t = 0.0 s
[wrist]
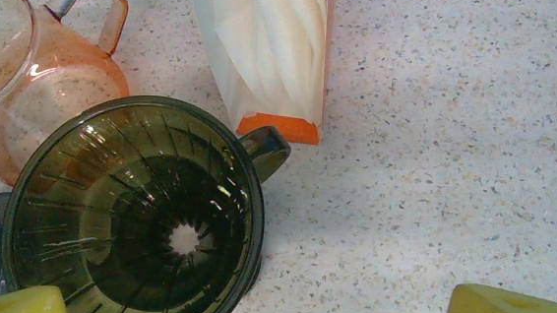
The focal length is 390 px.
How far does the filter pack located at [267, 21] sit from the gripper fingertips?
Approx. 5.2 inches.
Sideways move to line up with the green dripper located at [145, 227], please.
Left 2.3 inches.
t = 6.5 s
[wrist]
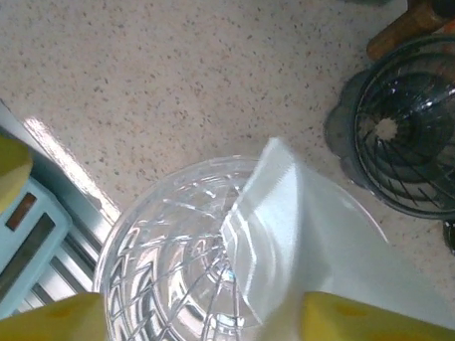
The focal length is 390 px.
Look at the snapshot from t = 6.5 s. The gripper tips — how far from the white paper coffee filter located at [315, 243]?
Approx. 1.8 inches.
